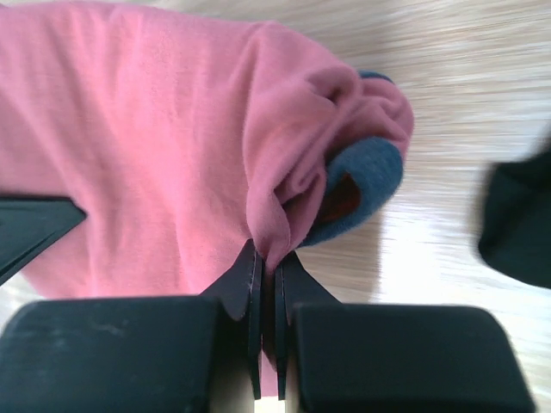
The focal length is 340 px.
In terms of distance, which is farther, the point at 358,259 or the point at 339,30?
the point at 358,259

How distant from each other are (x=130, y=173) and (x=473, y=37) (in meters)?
0.20

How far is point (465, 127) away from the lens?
7.94 inches

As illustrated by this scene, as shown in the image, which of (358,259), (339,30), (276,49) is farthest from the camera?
(358,259)

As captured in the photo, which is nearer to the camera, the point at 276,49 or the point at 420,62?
the point at 276,49

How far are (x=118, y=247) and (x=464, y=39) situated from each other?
0.23 metres

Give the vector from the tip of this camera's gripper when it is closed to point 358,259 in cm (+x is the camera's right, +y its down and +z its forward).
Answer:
(6.4, 2.2, 10.5)

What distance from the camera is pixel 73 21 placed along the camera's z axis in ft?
0.51

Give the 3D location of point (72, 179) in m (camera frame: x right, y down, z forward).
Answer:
(-0.103, -0.013, 0.169)

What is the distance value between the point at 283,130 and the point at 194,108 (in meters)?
0.05

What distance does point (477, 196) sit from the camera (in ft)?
0.68

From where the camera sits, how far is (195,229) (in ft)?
0.50

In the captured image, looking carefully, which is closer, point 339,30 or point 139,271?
point 139,271

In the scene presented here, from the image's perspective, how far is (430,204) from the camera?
0.22m

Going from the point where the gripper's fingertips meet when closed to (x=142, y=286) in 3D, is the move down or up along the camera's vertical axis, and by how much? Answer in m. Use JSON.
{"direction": "down", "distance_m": 0.026}

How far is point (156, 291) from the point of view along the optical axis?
0.597 feet

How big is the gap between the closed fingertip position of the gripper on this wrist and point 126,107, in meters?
0.09

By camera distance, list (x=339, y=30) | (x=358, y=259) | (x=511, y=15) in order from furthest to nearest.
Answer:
1. (x=358, y=259)
2. (x=339, y=30)
3. (x=511, y=15)

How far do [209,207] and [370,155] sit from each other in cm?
7.2

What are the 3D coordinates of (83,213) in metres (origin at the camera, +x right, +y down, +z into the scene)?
(-0.102, 0.004, 0.178)

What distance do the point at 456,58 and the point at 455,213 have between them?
0.09 metres

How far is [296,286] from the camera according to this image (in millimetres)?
90

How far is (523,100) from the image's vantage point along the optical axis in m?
0.19

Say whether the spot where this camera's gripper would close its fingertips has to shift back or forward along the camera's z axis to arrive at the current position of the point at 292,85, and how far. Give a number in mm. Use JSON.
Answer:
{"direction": "back", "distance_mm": 37}

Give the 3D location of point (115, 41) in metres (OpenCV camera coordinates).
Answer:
(-0.072, -0.073, 0.149)

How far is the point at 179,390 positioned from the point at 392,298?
24.1cm

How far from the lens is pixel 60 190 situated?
0.17 meters
